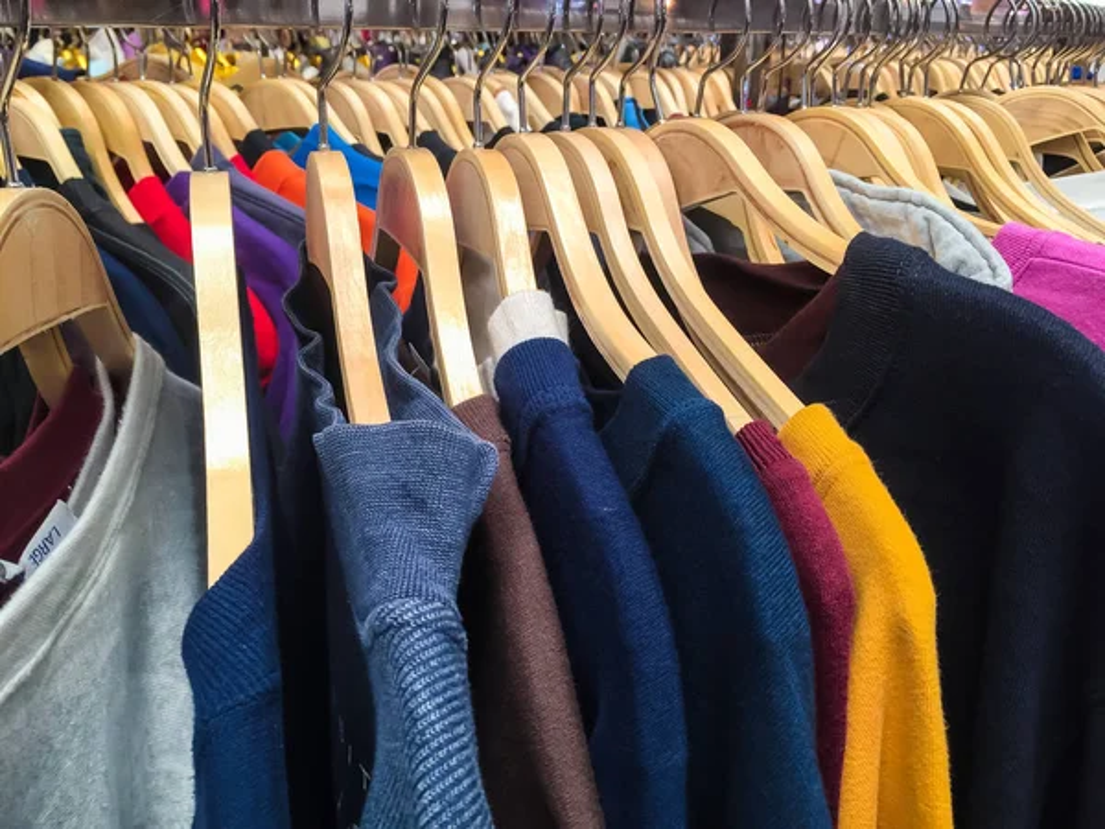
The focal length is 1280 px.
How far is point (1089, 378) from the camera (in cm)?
53.9
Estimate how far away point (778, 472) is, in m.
0.541
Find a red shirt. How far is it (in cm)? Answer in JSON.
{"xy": [181, 247], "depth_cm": 85.5}
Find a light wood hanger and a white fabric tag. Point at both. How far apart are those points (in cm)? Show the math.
Light wood hanger: at (221, 349), depth ≈ 57.7 cm
White fabric tag: at (46, 538), depth ≈ 60.7 cm
Difference in the image plane ≈ 12.7 cm
Depth difference = 60.7 - 57.7 = 3.0 cm
Distance = √(difference in the image plane² + depth difference²) = √(12.7² + 3.0²) = 13.0 cm
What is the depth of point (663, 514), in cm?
54.9
